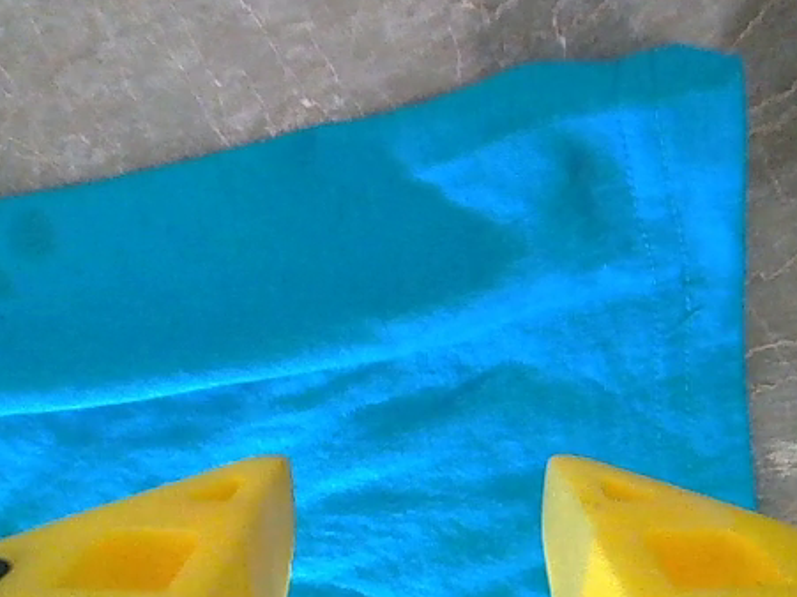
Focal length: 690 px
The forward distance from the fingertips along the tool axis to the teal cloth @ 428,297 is 2.6 in.
